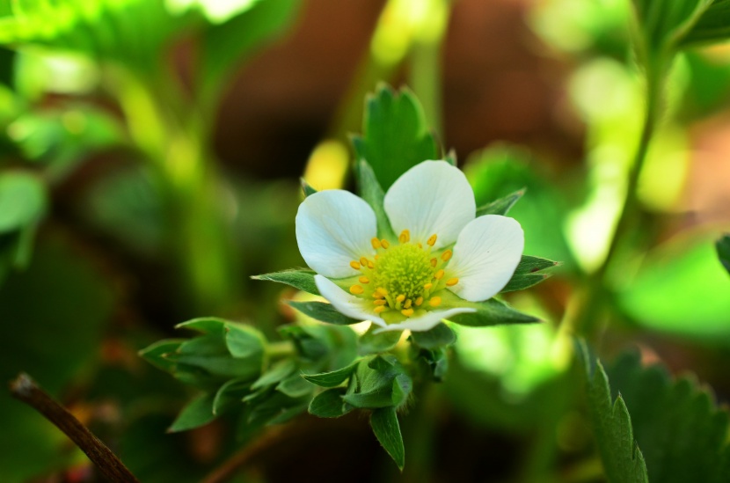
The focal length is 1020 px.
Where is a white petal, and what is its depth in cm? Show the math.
Pixel: (425, 320)
Edges: (375, 332), (475, 309)
Span in pixels = sqrt((475 - 375)^2 + (332 - 309)^2) = 103 px
True span: about 1.1 cm
Depth = focal length * true span / span in pixels = 1020 * 1.1 / 103 = 10.9 cm
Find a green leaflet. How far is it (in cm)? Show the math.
Pixel: (394, 135)
Edges: (390, 186), (391, 88)
Span in pixels = sqrt((391 - 390)^2 + (186 - 88)^2) = 98 px
True span: about 1.3 cm
Depth = focal length * true span / span in pixels = 1020 * 1.3 / 98 = 13.5 cm
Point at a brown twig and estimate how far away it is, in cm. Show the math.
Pixel: (71, 428)
Edges: (16, 378), (138, 482)
Span in pixels = sqrt((138 - 16)^2 + (482 - 378)^2) = 160 px
True span: about 1.8 cm
Depth = focal length * true span / span in pixels = 1020 * 1.8 / 160 = 11.5 cm
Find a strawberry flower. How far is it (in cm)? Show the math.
Pixel: (412, 256)
Edges: (301, 251), (522, 249)
Span in pixels = sqrt((522 - 301)^2 + (251 - 249)^2) = 221 px
True span: about 2.6 cm
Depth = focal length * true span / span in pixels = 1020 * 2.6 / 221 = 12.0 cm
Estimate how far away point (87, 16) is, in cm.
14.9
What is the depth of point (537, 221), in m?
0.17
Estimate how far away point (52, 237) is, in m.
0.18
